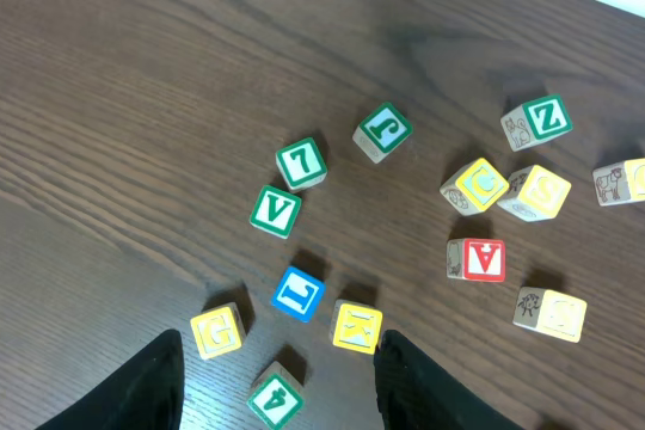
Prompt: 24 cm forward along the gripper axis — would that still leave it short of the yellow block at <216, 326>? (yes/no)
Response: no

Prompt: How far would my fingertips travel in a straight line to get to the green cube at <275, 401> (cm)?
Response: ~19.4 cm

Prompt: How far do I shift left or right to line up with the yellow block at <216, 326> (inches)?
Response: 1.6 in left

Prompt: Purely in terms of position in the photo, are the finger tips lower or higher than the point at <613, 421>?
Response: higher

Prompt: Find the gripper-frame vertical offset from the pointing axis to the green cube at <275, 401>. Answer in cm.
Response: 15.9 cm down

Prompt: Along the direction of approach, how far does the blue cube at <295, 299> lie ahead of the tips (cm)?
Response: ~14.8 cm

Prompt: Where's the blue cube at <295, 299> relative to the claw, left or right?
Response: right

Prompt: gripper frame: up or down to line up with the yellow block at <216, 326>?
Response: down

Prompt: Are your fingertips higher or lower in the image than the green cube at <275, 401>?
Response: higher

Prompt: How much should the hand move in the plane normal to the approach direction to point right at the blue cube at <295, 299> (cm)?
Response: 1.4 cm right; 10.0 cm down

